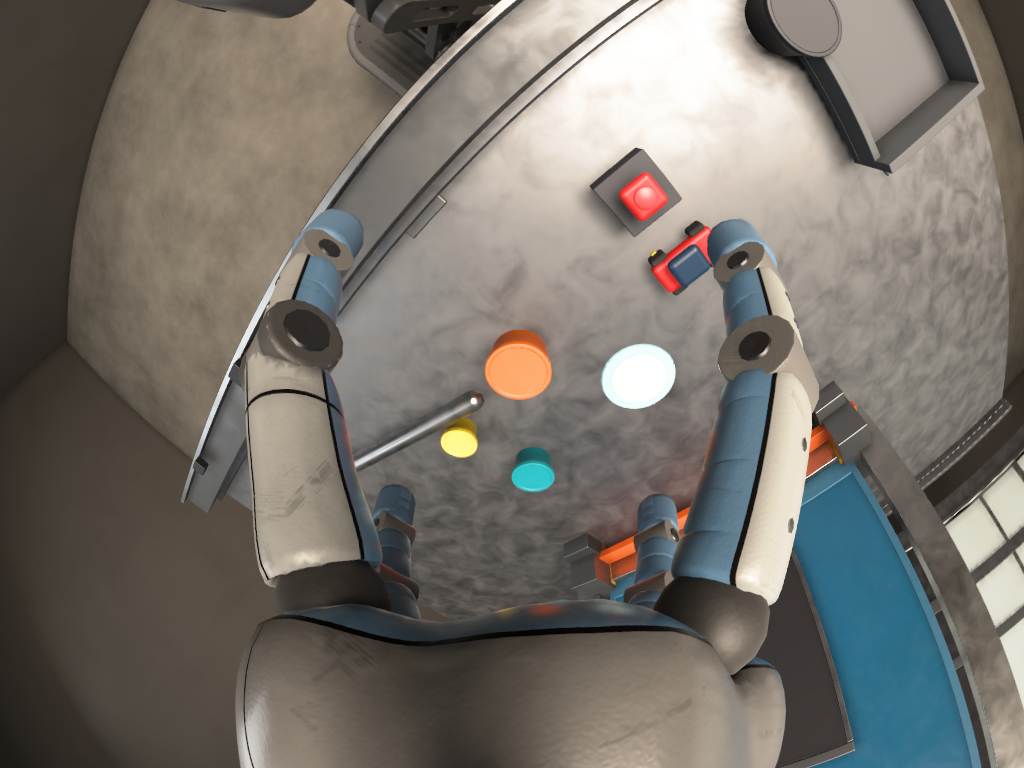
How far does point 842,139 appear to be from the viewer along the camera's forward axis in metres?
0.381

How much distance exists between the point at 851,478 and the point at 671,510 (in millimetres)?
728

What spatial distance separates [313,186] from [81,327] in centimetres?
199.7

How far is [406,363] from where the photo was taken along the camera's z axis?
64.6 centimetres

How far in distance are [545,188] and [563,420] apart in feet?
1.248

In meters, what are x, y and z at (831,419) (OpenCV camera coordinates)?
(0.594, 0.066, 0.603)

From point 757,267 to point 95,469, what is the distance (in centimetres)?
283.1

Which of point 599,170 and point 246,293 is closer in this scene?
point 599,170

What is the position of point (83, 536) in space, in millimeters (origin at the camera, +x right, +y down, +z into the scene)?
(-2266, 806, 1209)

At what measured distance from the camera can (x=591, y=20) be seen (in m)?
0.299

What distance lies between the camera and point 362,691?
2.8 centimetres

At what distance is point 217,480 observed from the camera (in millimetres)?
766

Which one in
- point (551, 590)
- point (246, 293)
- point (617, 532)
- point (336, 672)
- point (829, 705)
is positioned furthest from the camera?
point (246, 293)

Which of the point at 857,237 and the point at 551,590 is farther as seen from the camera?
the point at 551,590

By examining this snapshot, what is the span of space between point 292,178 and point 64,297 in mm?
1898

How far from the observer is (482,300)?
57.7 cm

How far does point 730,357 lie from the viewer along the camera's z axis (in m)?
0.062

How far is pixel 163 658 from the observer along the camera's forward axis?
4.008 ft

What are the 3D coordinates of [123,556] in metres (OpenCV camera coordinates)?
(-2.081, 0.924, 1.359)

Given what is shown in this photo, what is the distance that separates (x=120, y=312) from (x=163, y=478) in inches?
39.79

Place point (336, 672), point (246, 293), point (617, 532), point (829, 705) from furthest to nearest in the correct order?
1. point (246, 293)
2. point (617, 532)
3. point (829, 705)
4. point (336, 672)

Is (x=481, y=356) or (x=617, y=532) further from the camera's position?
(x=617, y=532)

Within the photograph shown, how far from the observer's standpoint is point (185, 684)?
4.015 feet
